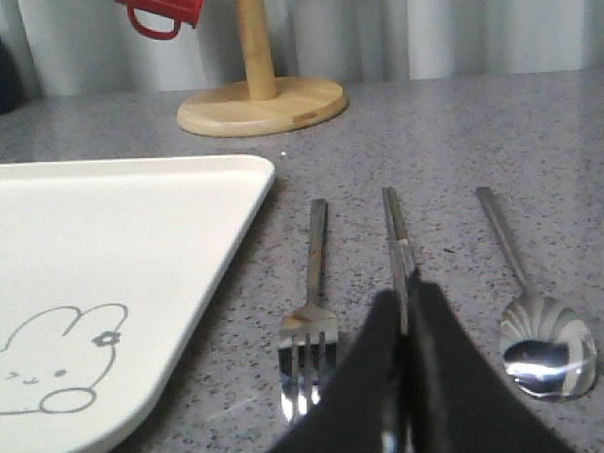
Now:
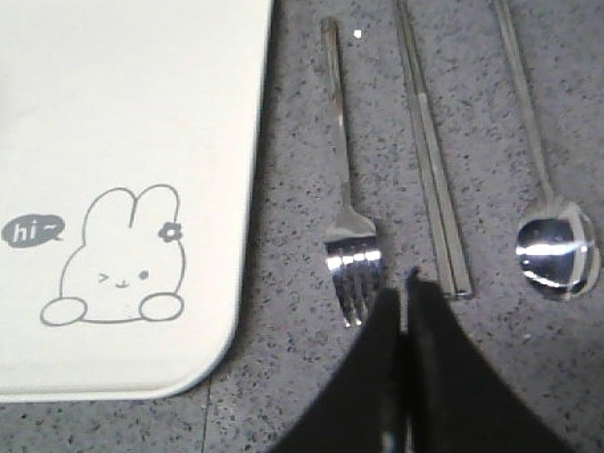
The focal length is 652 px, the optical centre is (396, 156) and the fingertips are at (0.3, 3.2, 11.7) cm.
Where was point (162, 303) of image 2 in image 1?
[70, 397]
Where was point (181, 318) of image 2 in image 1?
[86, 409]
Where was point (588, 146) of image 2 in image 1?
[576, 279]
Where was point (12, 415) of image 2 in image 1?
out of view
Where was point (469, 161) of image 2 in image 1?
[448, 289]
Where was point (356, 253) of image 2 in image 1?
[311, 336]
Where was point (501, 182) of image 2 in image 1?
[482, 304]
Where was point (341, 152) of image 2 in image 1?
[311, 275]
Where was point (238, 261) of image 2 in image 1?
[169, 356]
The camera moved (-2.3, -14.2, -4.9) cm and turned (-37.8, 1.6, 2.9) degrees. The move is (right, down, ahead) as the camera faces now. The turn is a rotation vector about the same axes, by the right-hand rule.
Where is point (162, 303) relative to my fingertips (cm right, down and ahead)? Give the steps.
In image 1: (70, 397)
Lens distortion: small
Corrected for the turn = (70, 397) rotated by (37.8, -1.6, -2.9) degrees = (56, -32)
Parallax in y = -32 - 303 = -335 px
Pixels from centre = -32 - 156 = -188 px
Depth = (focal length · move down - pixels from centre · move ahead) / parallax = (652 · (-14.2) - (-188) · (-4.9)) / (-335) = (-9258.4 - 921.2) / (-335) = -10179.6 / (-335) = 30.4 cm
Right of the camera = (x - centre x) · depth / focal length = (162 - 396) · 30.4 / 652 = -10.9 cm
Down from the camera = (y - centre y) · depth / focal length = (303 - 156) · 30.4 / 652 = 6.9 cm
From the fingertips = (right, down, depth) - fingertips = (-10.9, 6.9, 30.4) - (0.3, 3.2, 11.7) = (-11.2, 3.7, 18.7) cm
Is that point where the fingertips would close? no
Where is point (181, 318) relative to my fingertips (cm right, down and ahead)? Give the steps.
In image 1: (86, 409)
Lens distortion: small
Corrected for the turn = (86, 409) rotated by (37.8, -1.6, -2.9) degrees = (76, -22)
Parallax in y = -22 - 318 = -340 px
Pixels from centre = -22 - 156 = -178 px
Depth = (focal length · move down - pixels from centre · move ahead) / parallax = (652 · (-14.2) - (-178) · (-4.9)) / (-340) = (-9258.4 - 872.2) / (-340) = -10130.6 / (-340) = 29.8 cm
Right of the camera = (x - centre x) · depth / focal length = (181 - 396) · 29.8 / 652 = -9.8 cm
Down from the camera = (y - centre y) · depth / focal length = (318 - 156) · 29.8 / 652 = 7.4 cm
From the fingertips = (right, down, depth) - fingertips = (-9.8, 7.4, 29.8) - (0.3, 3.2, 11.7) = (-10.1, 4.2, 18.1) cm
Is that point where the fingertips would close? no
